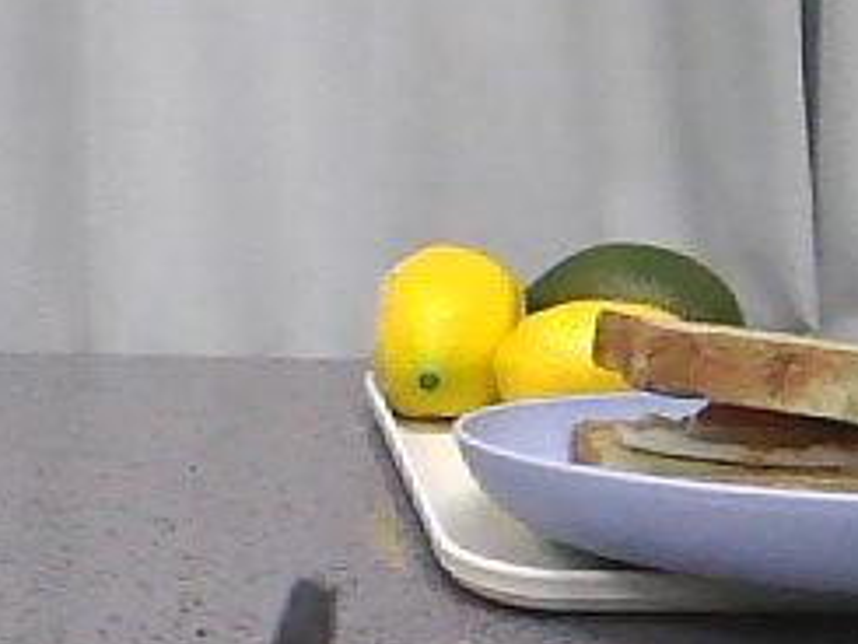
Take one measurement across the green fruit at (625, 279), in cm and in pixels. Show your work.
Actual size ≈ 7.3 cm
Endpoints: (542, 273), (731, 287)
Apparent size = sqrt((731 - 542)^2 + (287 - 273)^2) = 190 px
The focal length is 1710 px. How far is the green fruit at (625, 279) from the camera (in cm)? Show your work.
Distance from the camera = focal length * actual size / apparent size = 1710 * 7.3 / 190 = 65.7 cm
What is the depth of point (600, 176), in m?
0.790
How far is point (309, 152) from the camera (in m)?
0.782
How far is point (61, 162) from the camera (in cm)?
77.7
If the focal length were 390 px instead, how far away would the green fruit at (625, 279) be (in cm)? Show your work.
Distance from the camera = focal length * actual size / apparent size = 390 * 7.3 / 190 = 15.0 cm
